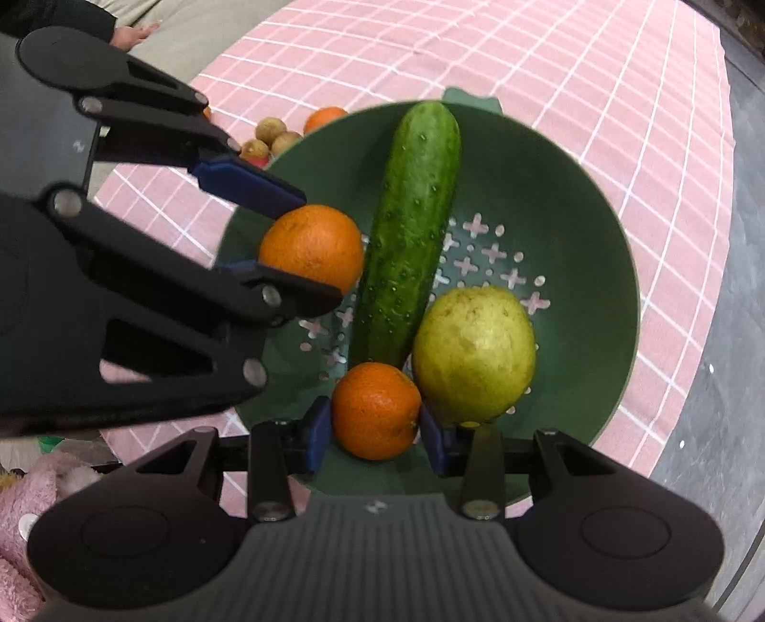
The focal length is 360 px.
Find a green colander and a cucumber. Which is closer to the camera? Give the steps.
Green colander: at (532, 227), depth ≈ 18.9 cm
Cucumber: at (410, 223), depth ≈ 15.5 cm
Comparison: 15.5 < 18.9
Closer: cucumber
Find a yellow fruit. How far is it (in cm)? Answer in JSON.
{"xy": [474, 353], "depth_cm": 14.9}
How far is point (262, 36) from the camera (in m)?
0.316
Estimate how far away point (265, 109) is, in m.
0.277
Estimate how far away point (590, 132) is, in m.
0.230
